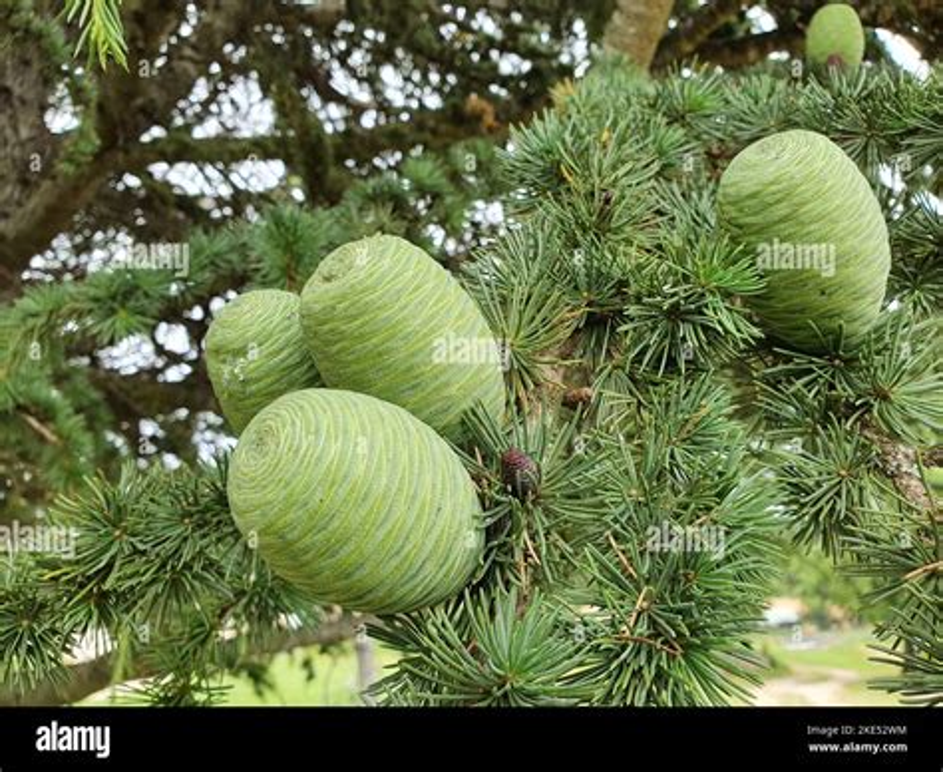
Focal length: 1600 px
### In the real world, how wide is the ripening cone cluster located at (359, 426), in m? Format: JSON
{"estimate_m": 0.114}

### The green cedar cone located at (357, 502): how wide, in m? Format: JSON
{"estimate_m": 0.062}

